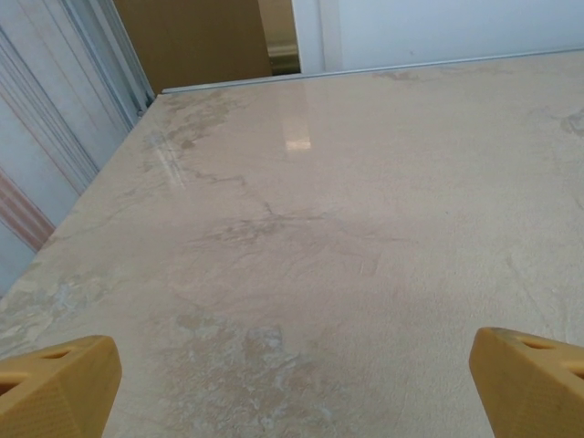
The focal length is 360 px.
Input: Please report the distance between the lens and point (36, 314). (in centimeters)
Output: 25.6 centimeters.
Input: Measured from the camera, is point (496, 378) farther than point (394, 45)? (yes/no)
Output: No.
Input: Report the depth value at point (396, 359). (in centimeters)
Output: 19.3 centimeters.
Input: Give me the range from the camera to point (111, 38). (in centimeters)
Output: 46.2 centimeters.
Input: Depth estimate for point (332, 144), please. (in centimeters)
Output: 34.5 centimeters.
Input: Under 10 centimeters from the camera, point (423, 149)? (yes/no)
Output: No.
